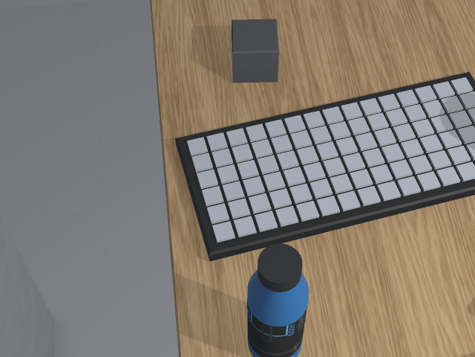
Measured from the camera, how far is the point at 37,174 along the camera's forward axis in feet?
6.020

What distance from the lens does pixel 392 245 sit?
0.668 meters

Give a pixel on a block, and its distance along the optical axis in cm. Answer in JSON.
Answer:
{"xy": [254, 50], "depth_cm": 73.8}

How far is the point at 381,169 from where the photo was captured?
693 millimetres

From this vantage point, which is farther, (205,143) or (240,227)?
(205,143)

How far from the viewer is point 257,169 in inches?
27.35

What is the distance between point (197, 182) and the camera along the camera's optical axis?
27.22 inches

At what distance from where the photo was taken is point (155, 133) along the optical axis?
1.900 m

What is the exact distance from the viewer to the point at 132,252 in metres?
1.712

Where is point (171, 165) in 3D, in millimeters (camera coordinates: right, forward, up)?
(-62, 719, 12)

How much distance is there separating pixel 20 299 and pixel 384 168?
33.75 inches

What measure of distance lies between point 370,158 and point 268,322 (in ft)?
0.733

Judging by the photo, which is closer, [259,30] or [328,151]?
[328,151]

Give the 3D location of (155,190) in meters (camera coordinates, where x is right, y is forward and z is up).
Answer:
(-0.193, 1.804, -0.029)

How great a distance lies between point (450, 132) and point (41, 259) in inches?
47.08

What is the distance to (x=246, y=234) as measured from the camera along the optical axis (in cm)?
65.9

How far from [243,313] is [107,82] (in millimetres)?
1448

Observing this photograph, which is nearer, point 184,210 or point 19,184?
point 184,210
